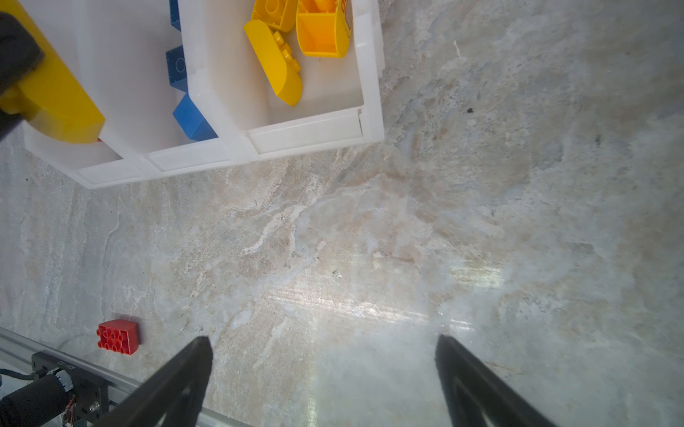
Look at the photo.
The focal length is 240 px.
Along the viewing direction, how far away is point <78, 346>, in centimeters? It's roughly 39 cm from the lens.
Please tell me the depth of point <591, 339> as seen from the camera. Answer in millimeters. About 167 mm from the camera.
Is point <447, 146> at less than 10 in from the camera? yep
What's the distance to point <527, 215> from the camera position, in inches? Close to 7 in.
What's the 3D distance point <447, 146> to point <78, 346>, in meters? Best guess: 0.60 m.
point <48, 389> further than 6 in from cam yep
